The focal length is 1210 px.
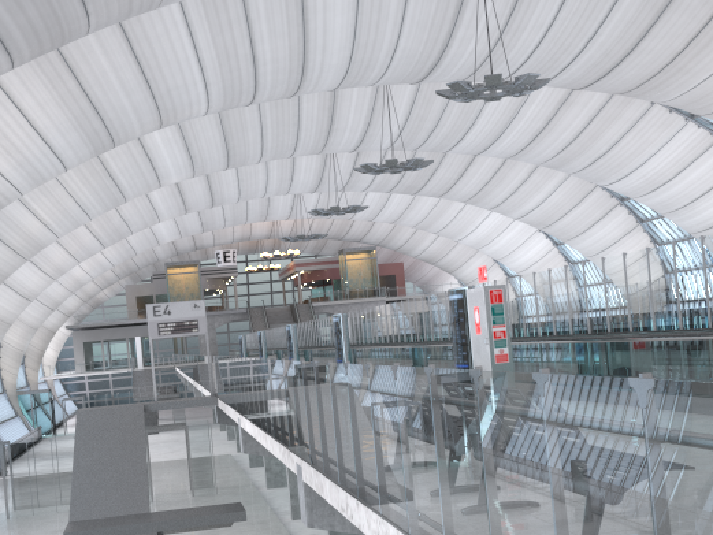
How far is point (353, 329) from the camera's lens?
47469 mm

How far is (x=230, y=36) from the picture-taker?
4449 cm

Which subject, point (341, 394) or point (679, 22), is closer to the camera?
point (341, 394)

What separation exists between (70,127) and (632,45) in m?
22.3

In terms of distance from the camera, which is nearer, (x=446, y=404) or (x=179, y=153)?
(x=446, y=404)

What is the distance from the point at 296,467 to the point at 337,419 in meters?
3.81

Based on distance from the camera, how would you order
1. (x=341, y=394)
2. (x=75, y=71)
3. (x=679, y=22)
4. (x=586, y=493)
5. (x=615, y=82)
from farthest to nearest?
(x=615, y=82), (x=679, y=22), (x=75, y=71), (x=341, y=394), (x=586, y=493)

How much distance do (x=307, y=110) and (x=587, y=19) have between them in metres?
20.0

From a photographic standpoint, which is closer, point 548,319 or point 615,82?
point 548,319

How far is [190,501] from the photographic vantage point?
5023 centimetres

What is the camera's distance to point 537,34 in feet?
158

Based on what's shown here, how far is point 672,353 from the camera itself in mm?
14615

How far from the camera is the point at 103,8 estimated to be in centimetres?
3086

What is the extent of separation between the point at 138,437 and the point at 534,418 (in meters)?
25.5

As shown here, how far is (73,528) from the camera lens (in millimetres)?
24332

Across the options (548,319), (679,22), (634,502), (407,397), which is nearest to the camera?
(634,502)

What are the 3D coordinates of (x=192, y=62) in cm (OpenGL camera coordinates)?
(-602, 753, -4517)

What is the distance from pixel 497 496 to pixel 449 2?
137ft

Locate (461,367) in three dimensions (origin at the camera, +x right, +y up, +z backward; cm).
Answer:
(173, -164, -1983)

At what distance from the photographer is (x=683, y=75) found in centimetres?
5110

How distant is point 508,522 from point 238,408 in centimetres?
1798

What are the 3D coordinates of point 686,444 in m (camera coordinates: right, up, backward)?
(0.92, -0.49, -3.33)

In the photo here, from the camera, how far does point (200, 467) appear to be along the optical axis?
51815mm
